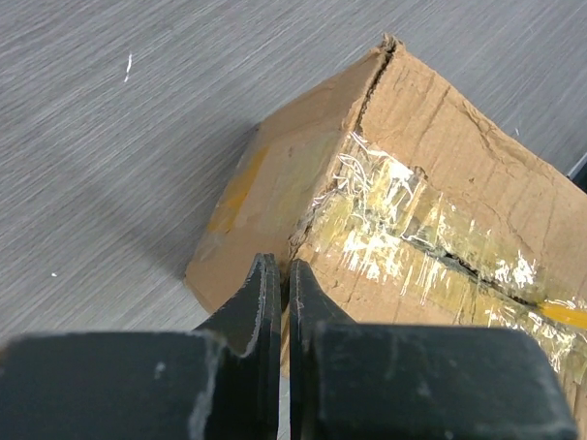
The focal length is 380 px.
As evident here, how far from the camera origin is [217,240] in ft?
0.824

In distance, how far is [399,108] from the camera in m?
0.164

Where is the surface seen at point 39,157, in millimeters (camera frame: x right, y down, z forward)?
(-176, -43, 259)

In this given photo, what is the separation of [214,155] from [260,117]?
52 mm

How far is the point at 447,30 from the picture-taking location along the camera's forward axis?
1.321ft

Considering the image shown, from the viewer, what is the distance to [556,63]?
0.472m

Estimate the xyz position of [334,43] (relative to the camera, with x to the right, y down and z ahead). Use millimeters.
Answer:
(38, -163, 349)

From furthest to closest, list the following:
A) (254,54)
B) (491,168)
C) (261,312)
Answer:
(254,54) → (491,168) → (261,312)

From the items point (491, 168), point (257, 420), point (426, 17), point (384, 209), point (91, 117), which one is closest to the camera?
point (257, 420)

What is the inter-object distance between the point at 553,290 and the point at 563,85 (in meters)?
0.394

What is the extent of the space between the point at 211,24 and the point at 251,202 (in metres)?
0.175

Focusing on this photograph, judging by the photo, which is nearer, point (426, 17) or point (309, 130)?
point (309, 130)

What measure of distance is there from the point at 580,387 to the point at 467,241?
11.6 cm

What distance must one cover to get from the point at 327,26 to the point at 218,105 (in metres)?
0.131

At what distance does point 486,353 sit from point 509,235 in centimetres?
18.5

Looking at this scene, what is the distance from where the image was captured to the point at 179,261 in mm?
298

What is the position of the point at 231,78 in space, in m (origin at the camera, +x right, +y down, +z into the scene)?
(-0.052, -0.116, 0.312)

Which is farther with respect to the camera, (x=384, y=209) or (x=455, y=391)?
(x=384, y=209)

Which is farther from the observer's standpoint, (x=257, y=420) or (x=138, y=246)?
(x=138, y=246)

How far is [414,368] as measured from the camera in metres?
0.032

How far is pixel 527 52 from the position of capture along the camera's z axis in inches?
17.77

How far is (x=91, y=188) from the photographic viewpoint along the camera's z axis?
0.272 meters

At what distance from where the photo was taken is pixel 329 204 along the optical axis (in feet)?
0.489
